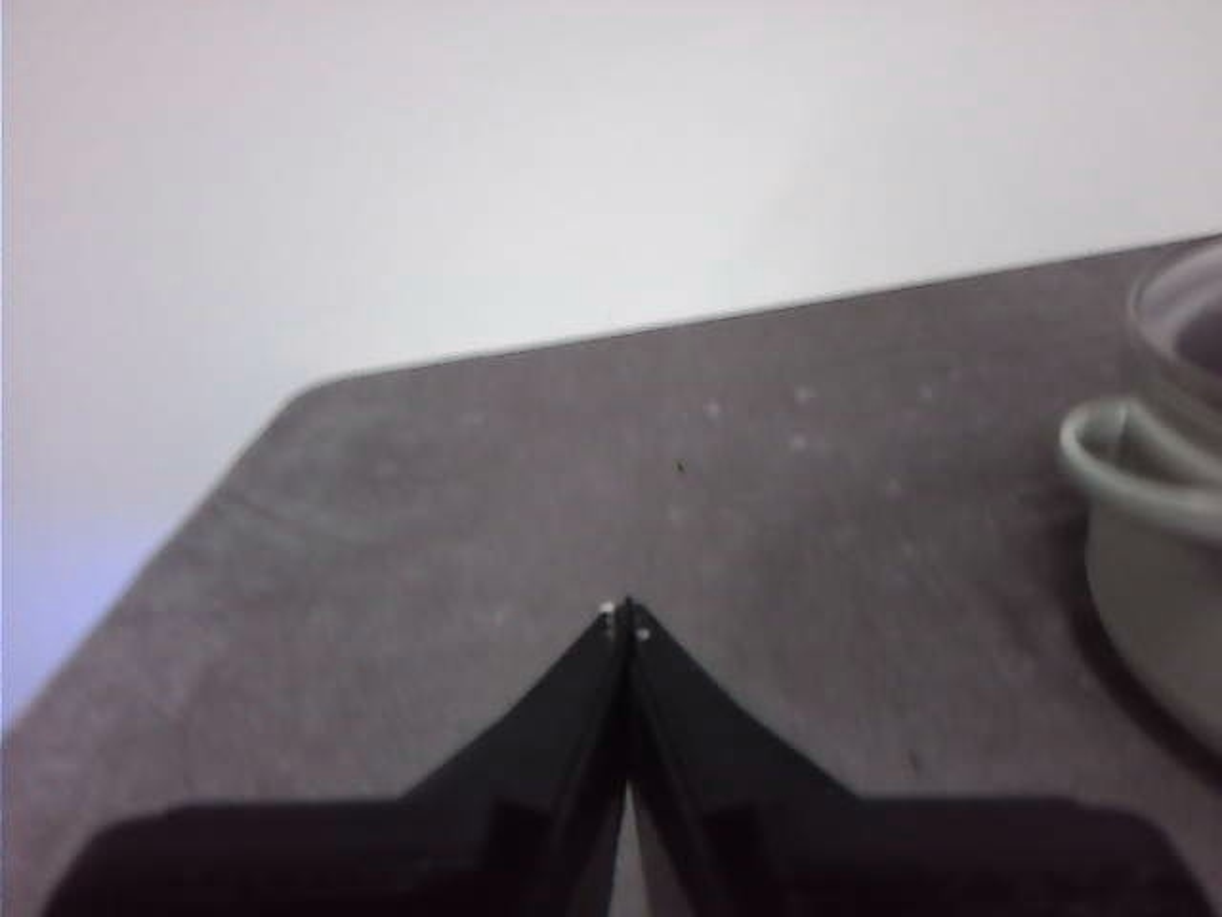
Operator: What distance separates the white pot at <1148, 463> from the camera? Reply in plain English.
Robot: The camera sees the white pot at <1148, 463> at a depth of 10.8 in.
